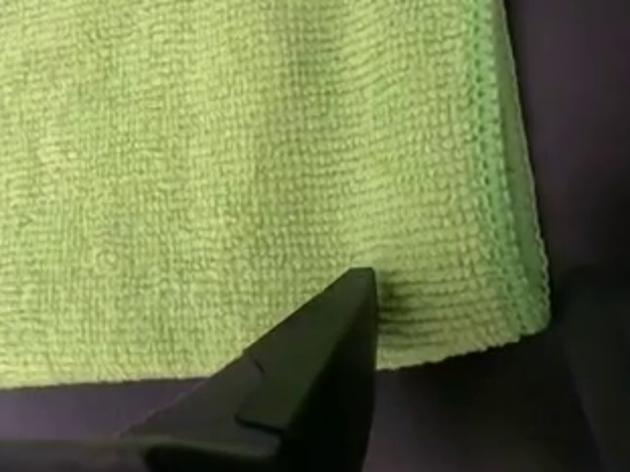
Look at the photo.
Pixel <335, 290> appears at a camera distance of 3.7 in.
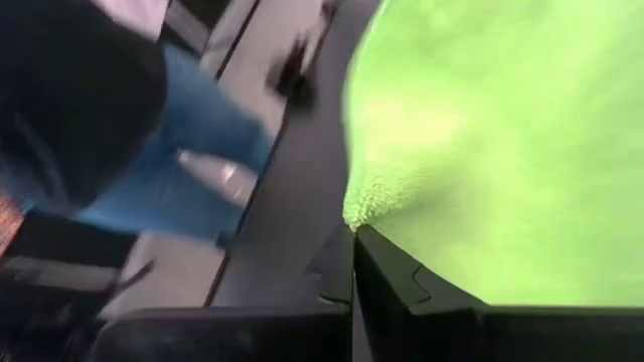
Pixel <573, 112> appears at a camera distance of 5.2 in.
